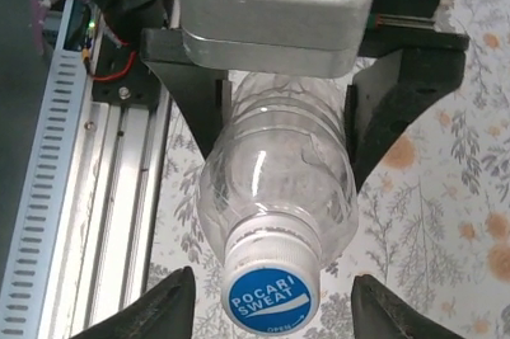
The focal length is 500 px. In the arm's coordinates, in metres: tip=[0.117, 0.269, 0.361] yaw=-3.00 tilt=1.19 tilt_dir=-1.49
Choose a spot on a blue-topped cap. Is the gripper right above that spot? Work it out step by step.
Blue-topped cap: pixel (270, 299)
Going straight down, the gripper lands at: (272, 284)
Error right in the picture ≈ -0.001 m
Error up in the picture ≈ -0.005 m
Picture right, in the arm's axes = (cos(yaw), sin(yaw)) = (cos(-3.00), sin(-3.00)) = (-0.990, -0.141)
Picture up, in the arm's axes = (-sin(yaw), cos(yaw)) = (0.141, -0.990)
Move = error right * picture right + error up * picture up = -0.001 * (-0.990, -0.141) + (-0.005) * (0.141, -0.990) = (0.000, 0.005) m
Goal = tip + move = (0.117, 0.269) + (0.000, 0.005) = (0.117, 0.274) m
Distance to move = sqrt(0.000^2 + 0.005^2) = 0.005 m
Lined up (within 0.02 m)? 0.005 < 0.02, so yes
